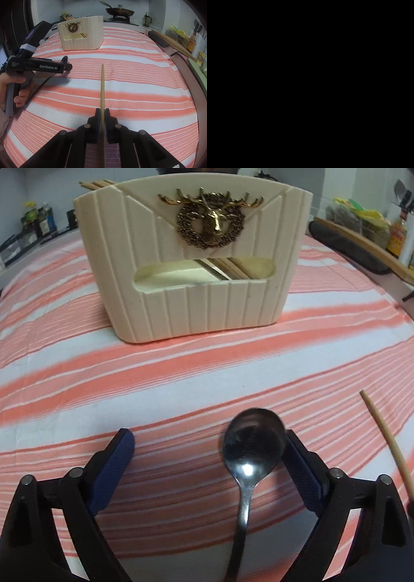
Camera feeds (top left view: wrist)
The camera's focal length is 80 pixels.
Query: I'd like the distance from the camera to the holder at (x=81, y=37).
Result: 224 mm.
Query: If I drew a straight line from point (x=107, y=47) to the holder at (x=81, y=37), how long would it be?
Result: 102 mm.
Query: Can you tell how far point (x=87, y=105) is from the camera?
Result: 136 mm.
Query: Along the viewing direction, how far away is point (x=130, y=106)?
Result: 133 mm.
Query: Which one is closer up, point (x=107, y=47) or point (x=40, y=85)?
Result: Point (x=40, y=85).
